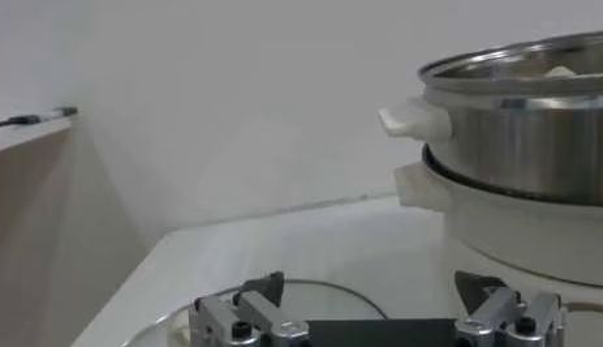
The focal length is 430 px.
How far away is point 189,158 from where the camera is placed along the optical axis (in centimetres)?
69.2

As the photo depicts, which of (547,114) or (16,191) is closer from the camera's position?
(547,114)

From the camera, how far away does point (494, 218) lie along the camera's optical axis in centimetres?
28.3

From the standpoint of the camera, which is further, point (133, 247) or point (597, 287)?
point (133, 247)

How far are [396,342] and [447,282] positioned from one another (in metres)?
0.30

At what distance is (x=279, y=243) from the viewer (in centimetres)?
60.1

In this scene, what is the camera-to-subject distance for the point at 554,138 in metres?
0.23

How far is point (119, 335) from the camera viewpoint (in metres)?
0.47

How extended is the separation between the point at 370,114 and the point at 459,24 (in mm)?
181

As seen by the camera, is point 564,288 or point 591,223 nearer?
point 591,223

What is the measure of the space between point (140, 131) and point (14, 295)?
0.38 m

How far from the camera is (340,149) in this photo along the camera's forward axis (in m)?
0.67

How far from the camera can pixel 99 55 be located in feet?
2.15

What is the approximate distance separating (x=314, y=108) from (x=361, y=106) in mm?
71

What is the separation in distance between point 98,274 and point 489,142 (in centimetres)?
70.6

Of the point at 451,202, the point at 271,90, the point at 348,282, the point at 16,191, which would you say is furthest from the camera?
the point at 16,191

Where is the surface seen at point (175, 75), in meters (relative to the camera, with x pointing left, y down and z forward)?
(0.184, -0.145, 0.655)

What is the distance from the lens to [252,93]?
65.4 cm

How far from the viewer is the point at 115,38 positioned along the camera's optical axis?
645 millimetres

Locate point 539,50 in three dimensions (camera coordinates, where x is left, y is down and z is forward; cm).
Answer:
(-25.1, -13.0, 42.6)

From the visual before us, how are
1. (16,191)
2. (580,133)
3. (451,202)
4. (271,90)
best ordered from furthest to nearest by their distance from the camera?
(16,191), (271,90), (451,202), (580,133)

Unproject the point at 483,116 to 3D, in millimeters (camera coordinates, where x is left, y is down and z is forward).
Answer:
(-117, -37, 265)

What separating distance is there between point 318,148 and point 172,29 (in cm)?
27.0
